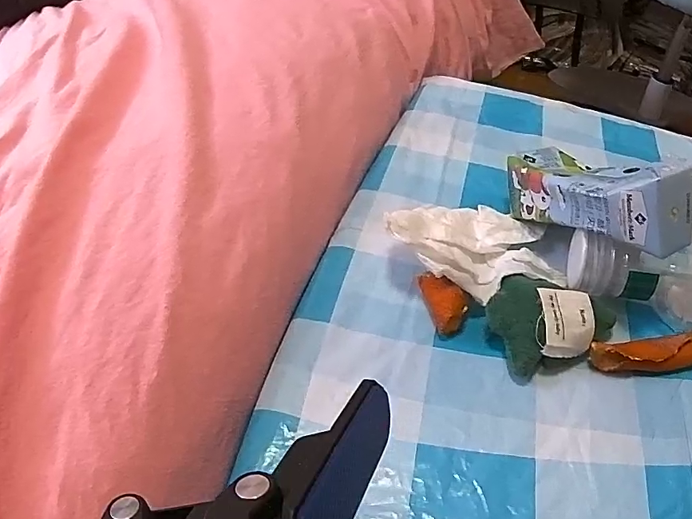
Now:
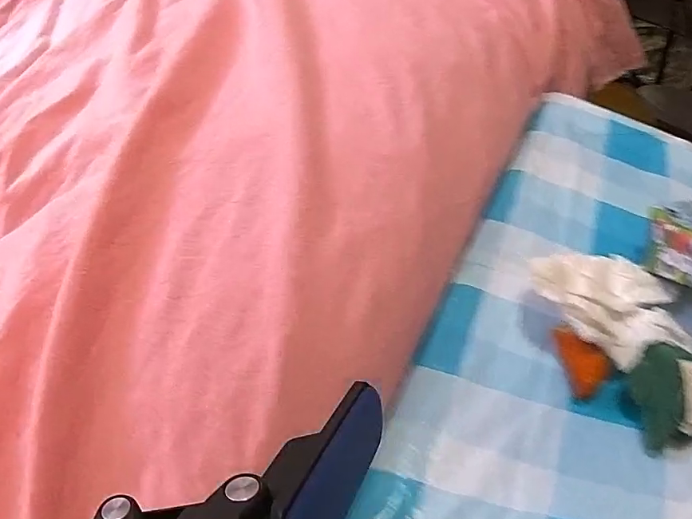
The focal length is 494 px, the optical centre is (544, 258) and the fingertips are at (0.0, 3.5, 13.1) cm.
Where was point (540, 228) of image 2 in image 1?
[411, 192]
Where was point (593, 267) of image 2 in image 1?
[455, 217]
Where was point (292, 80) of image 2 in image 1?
[186, 92]
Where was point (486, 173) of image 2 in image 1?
[357, 149]
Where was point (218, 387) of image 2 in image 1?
[119, 339]
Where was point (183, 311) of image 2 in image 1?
[93, 284]
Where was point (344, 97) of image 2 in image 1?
[228, 99]
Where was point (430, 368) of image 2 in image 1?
[305, 318]
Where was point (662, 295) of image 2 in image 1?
[527, 236]
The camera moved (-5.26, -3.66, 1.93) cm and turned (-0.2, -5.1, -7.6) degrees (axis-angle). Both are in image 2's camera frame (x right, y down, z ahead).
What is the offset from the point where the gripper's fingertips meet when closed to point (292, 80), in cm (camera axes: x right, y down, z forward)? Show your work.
In image 1: (186, 92)
Lens distortion: too large to triangulate
Estimated depth ≈ 25.7 cm
Right of the camera ≈ -15.3 cm
Down from the camera ≈ -10.8 cm
From the fingertips = (right, down, depth) - fingertips = (-15.3, -10.8, 25.7) - (0.0, 3.5, 13.1) = (-15.3, -14.3, 12.6) cm
Between the fingers? no
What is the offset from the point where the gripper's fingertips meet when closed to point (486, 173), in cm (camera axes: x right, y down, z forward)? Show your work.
In image 1: (357, 149)
Lens distortion: too large to triangulate
Estimated depth ≈ 31.2 cm
Right of the camera = (x - centre x) × depth / focal length = (486 - 544) × 31.2 / 494 = -3.7 cm
Down from the camera = (y - centre y) × depth / focal length = (173 - 258) × 31.2 / 494 = -5.4 cm
From the fingertips = (right, down, depth) - fingertips = (-3.7, -5.4, 31.2) - (0.0, 3.5, 13.1) = (-3.7, -8.9, 18.1) cm
Between the fingers? no
